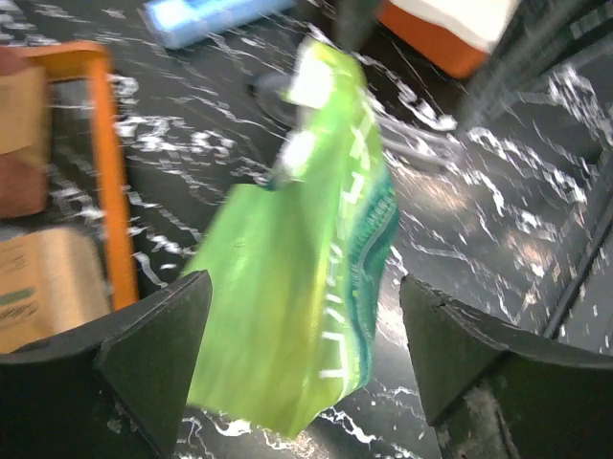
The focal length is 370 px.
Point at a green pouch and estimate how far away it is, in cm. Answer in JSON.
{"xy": [292, 253], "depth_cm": 18.6}
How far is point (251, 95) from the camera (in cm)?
42.4
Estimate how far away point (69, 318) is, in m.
0.295
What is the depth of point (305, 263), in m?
0.179
